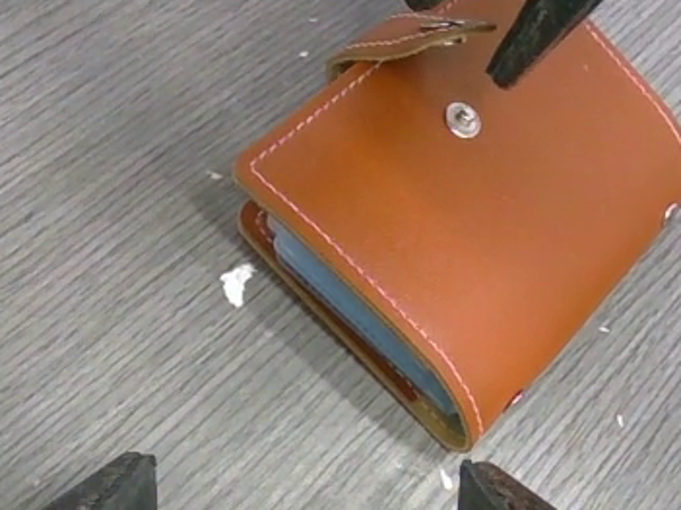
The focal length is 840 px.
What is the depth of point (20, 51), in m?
0.189
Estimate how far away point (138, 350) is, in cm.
17.3
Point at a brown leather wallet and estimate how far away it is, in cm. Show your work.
Pixel: (460, 208)
Edges: (343, 49), (594, 308)
Apparent size = √((594 − 343)² + (308 − 49)²) = 361 px
Real size ≈ 8.1 cm
Distance = focal length × real size ÷ apparent size = 840 × 8.1 ÷ 361 = 18.8 cm
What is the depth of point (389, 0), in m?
0.226
